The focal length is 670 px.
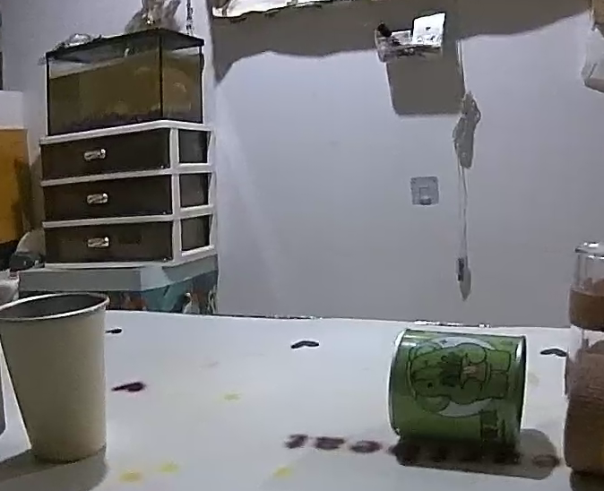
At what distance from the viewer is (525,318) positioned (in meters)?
1.285

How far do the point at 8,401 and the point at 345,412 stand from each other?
301 millimetres

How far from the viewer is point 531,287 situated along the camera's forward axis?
1278 millimetres

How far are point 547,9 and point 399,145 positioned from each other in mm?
416

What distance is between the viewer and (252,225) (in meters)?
1.468

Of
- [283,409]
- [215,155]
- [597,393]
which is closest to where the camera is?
[597,393]

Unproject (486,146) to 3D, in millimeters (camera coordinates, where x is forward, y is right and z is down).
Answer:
(1282, 360, -203)

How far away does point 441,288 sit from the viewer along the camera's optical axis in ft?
4.406

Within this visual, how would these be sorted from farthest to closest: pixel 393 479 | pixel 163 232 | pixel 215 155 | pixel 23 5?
pixel 23 5 → pixel 215 155 → pixel 163 232 → pixel 393 479

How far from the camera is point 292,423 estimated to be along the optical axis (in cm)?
47.3

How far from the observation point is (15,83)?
1.638 meters

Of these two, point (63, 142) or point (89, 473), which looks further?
point (63, 142)

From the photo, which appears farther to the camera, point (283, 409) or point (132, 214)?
point (132, 214)

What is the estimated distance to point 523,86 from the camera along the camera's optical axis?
1.240 meters

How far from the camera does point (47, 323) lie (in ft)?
1.293

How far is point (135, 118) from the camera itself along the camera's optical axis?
1.321 meters

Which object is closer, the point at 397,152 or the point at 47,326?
the point at 47,326

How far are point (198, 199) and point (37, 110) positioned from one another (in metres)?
0.580

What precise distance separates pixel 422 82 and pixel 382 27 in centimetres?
14.2

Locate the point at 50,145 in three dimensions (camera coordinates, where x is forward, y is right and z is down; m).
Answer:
(1.359, -0.536, -0.228)

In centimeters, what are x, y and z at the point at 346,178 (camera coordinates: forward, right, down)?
(138.8, 9.1, -14.0)

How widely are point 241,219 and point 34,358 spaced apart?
1.086 metres

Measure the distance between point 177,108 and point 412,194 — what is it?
51.3cm
